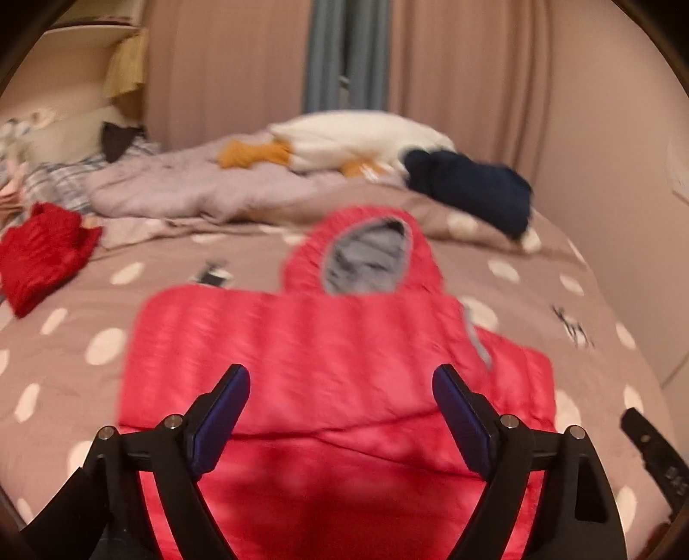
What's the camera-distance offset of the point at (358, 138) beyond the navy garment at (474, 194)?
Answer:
10.3 centimetres.
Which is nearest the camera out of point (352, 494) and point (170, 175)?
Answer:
Point (352, 494).
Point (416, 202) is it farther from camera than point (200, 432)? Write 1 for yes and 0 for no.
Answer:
1
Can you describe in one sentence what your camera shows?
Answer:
My black gripper fingers are in front of a partly folded puffy jacket with a hood, lying on a spotted bedspread with other clothes and bedding behind it and curtains in the background.
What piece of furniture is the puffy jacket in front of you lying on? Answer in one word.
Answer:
Bed
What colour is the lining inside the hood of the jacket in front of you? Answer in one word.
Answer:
Grey
